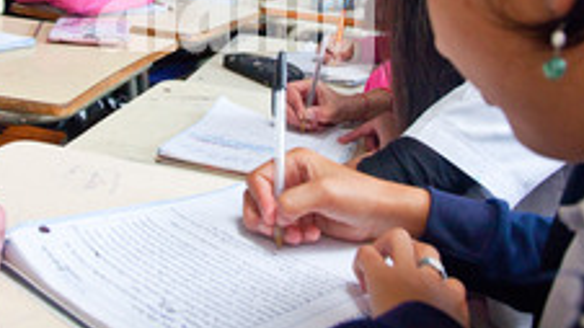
depth reading for the pen in hand @ (280, 130) (millimetres) ... 669
nearest pick (the surface at (432, 78), the wooden desk @ (14, 73)) ... surface at (432, 78)
sensor-to-surface at (427, 215) distance (millimetres) ... 679
depth reading for the surface at (502, 303) (millimetres) ... 659
the surface at (456, 112) depth estimate (millimetres) ... 803
dist the pen in hand @ (280, 130) to the wooden desk @ (14, 73) (millimetres) ... 582
